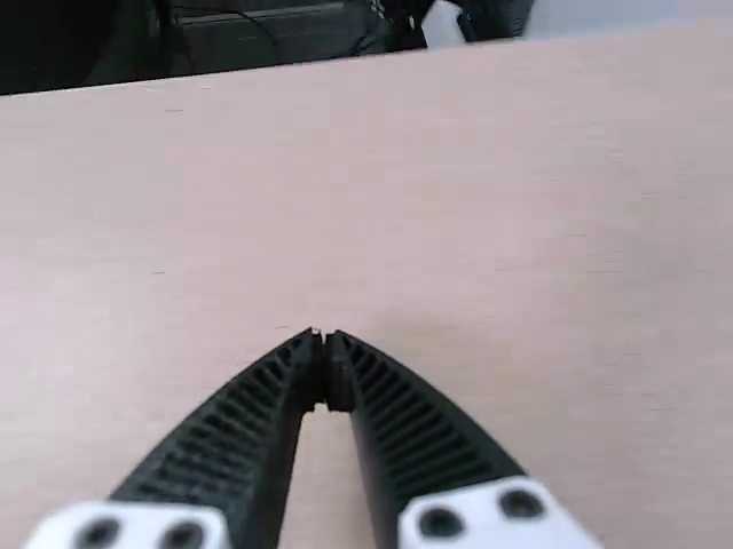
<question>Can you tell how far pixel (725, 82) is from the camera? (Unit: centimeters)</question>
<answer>20.8 centimeters</answer>
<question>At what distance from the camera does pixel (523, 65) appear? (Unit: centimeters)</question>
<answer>21.4 centimeters</answer>
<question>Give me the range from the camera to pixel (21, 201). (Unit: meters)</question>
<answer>0.192 meters</answer>
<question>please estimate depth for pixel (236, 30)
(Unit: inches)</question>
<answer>46.4 inches</answer>
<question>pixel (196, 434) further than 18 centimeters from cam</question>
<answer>no</answer>
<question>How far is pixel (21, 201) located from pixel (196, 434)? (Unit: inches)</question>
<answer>5.8 inches</answer>
